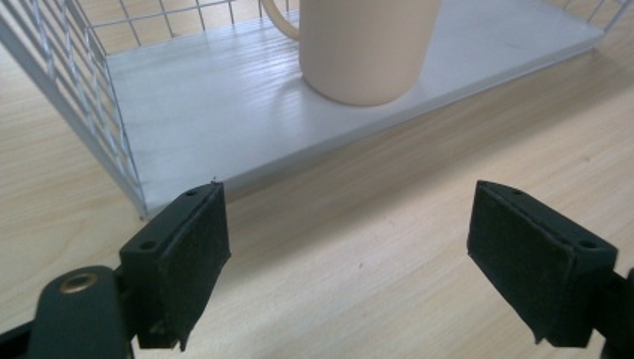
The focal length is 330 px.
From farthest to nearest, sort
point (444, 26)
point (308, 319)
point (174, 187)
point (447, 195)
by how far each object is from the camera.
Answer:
point (444, 26), point (447, 195), point (174, 187), point (308, 319)

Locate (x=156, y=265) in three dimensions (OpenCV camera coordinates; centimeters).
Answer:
(-3.2, 1.7, 6.3)

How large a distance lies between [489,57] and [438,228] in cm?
16.2

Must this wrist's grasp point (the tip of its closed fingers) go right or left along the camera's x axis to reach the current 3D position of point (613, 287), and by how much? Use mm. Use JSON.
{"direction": "right", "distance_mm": 48}

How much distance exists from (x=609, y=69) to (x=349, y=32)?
0.26 meters

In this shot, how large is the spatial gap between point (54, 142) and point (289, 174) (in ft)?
0.51

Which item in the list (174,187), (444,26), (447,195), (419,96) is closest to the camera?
(174,187)

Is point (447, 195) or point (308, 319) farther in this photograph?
point (447, 195)

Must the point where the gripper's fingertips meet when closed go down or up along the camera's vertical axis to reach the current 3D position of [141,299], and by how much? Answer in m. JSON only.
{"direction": "down", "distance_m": 0.017}

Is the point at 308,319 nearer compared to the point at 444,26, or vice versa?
the point at 308,319

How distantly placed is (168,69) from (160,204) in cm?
11.7

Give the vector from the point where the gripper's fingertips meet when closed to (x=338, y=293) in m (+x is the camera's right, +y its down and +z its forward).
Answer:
(0.001, 0.048, 0.045)

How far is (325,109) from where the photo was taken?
214mm

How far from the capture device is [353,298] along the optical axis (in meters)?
0.16

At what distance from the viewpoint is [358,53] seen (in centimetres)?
18.5

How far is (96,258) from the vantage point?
0.539ft

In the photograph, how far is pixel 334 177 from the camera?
20.0 cm

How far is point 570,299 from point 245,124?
17.8 centimetres

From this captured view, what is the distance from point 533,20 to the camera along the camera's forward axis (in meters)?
0.30

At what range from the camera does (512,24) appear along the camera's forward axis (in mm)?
290

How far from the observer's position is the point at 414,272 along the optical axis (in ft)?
0.54

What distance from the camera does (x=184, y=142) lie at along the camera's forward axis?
7.58 inches

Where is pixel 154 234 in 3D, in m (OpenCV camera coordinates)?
(-0.036, 0.012, 0.071)

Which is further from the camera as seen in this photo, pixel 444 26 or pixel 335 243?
pixel 444 26

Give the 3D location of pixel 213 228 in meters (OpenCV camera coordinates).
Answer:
(-0.028, 0.013, 0.088)

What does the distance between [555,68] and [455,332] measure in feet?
0.84

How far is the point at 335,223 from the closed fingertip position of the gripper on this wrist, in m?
0.07
